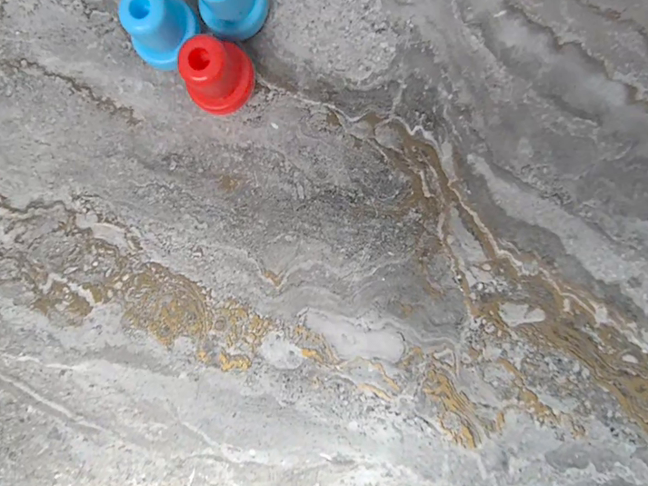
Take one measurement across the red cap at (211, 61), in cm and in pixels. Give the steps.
True span ≈ 3.1 cm
Endpoints: (198, 35), (236, 109)
Apparent span = √((236 − 198)² + (109 − 35)²) = 83 px
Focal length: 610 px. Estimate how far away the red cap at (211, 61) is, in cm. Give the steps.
Distance from the camera = focal length × true span / apparent span = 610 × 3.1 / 83 = 22.8 cm
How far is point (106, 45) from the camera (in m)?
0.25
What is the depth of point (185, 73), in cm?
21.3
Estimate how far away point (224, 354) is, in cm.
24.2
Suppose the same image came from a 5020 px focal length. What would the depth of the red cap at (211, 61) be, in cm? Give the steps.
Distance from the camera = focal length × true span / apparent span = 5020 × 3.1 / 83 = 187.5 cm
